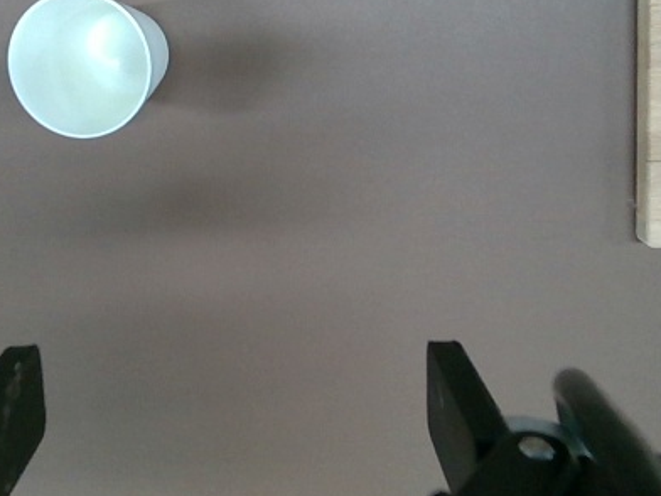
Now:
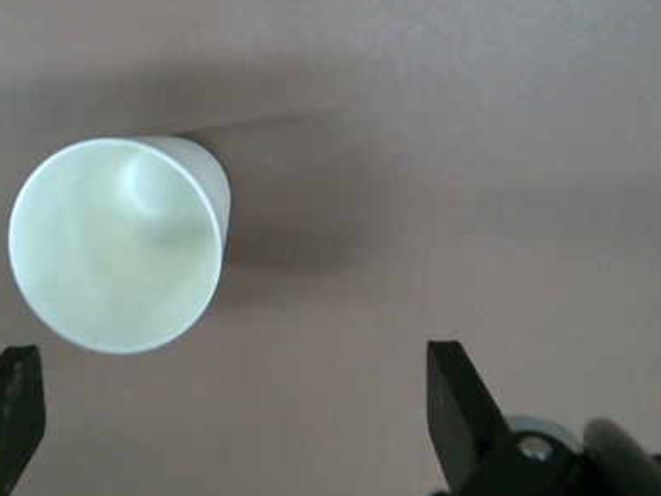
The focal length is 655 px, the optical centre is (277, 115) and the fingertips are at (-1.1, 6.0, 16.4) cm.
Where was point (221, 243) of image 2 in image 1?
[156, 77]
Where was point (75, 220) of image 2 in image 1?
[54, 62]
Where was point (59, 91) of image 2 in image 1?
out of view
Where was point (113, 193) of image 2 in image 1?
[82, 48]
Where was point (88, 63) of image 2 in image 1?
out of view
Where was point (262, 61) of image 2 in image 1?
out of view
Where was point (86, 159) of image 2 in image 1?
[64, 12]
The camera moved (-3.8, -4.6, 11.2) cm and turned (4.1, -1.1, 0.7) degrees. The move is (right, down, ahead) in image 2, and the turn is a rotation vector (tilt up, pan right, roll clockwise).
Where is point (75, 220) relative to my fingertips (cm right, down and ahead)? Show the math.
Same point in image 1: (54, 62)
Lens distortion: small
With the camera's turn undone = (54, 62) rotated by (-4.1, 1.1, -0.7) degrees = (68, 112)
Shift in y = 112 - 220 = -108 px
Pixels from centre = 112 - 115 = -3 px
Depth = (focal length · move down - pixels from centre · move ahead) / shift = (655 · (-4.6) - (-3) · 11.2) / (-108) = (-3013 - (-33.6)) / (-108) = -2979.4 / (-108) = 27.6 cm
Right of the camera = (x - centre x) · depth / focal length = (75 - 277) · 27.6 / 655 = -8.5 cm
Down from the camera = (y - centre y) · depth / focal length = (220 - 115) · 27.6 / 655 = 4.4 cm
From the fingertips = (right, down, depth) - fingertips = (-8.5, 4.4, 27.6) - (-1.1, 6.0, 16.4) = (-7.4, -1.6, 11.2) cm
If I closed now, would that point be between the fingertips? no
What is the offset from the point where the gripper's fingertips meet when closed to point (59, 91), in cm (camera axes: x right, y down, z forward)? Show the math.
Same point in image 1: out of view, so can't triangulate
Depth ≈ 30.6 cm
Right of the camera = (x - centre x) · depth / focal length = (59 - 277) · 30.6 / 655 = -10.2 cm
Down from the camera = (y - centre y) · depth / focal length = (91 - 115) · 30.6 / 655 = -1.1 cm
From the fingertips = (right, down, depth) - fingertips = (-10.2, -1.1, 30.6) - (-1.1, 6.0, 16.4) = (-9.1, -7.1, 14.2) cm
If I closed now, would that point be between the fingertips? no
